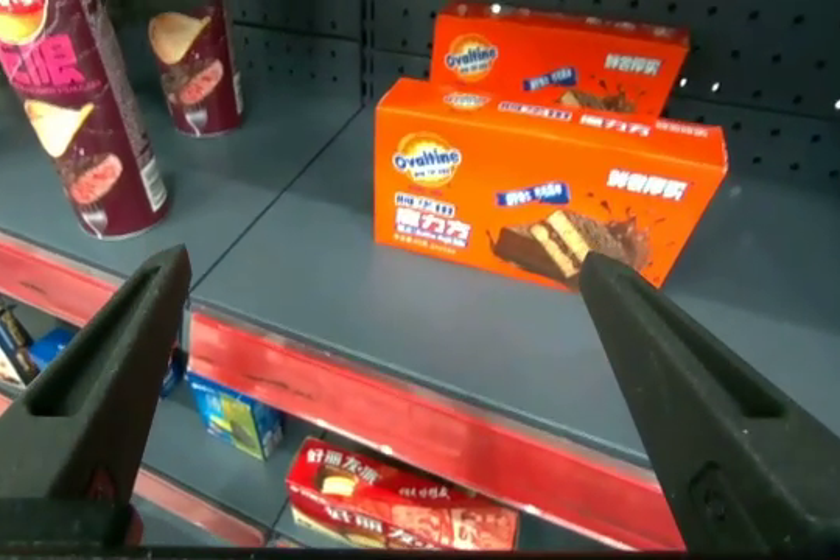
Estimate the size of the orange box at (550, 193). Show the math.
True size ≈ 17.7 cm
Opposite edges: (376, 166), (698, 217)
Size in the image = √((698 - 376)² + (217 - 166)²) = 326 px
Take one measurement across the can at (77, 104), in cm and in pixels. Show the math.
True size ≈ 6.3 cm
Opposite edges: (33, 127), (128, 80)
Size in the image = √((128 - 33)² + (127 - 80)²) = 106 px
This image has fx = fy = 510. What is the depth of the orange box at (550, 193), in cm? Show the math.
Distance = focal length × true size / size in the image = 510 × 17.7 / 326 = 27.7 cm
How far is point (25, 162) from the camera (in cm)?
43.7
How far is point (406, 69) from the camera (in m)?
0.468
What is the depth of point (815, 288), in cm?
33.1
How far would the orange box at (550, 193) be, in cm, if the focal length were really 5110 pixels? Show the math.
Distance = focal length × true size / size in the image = 5110 × 17.7 / 326 = 277.4 cm
